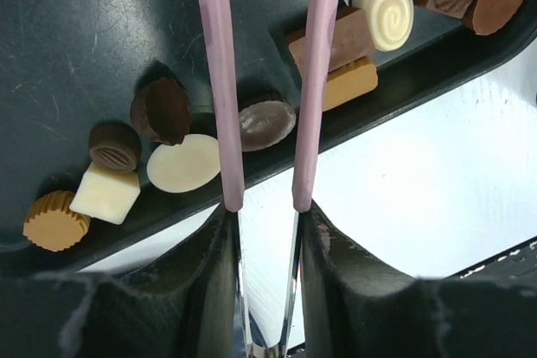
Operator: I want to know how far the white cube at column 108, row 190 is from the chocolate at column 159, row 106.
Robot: 5.5 cm
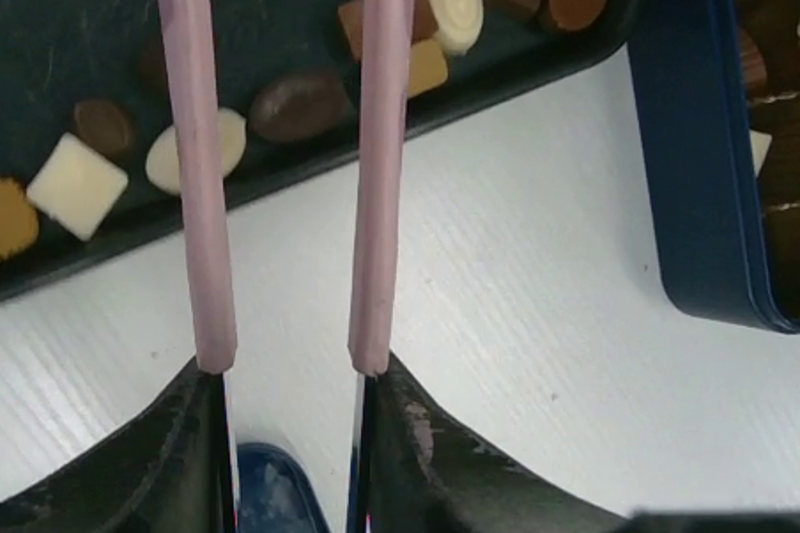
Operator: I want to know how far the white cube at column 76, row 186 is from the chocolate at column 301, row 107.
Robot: 9.2 cm
